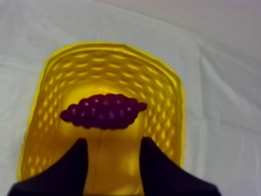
how wide the grapes located at (x=104, y=111) is (centimetres)? Leave out the unit. Answer: 4.8
Along its longest axis, how long is the grapes located at (x=104, y=111) (centimetres)? Leave out the unit. Answer: 11.2
what depth is the basket located at (x=50, y=104) at
Use centimetres. Leave out the unit. Answer: 25.5
Checking: how far is the grapes located at (x=104, y=111) from my camera right now (centimetres)? Leave out the unit. Answer: 27.2
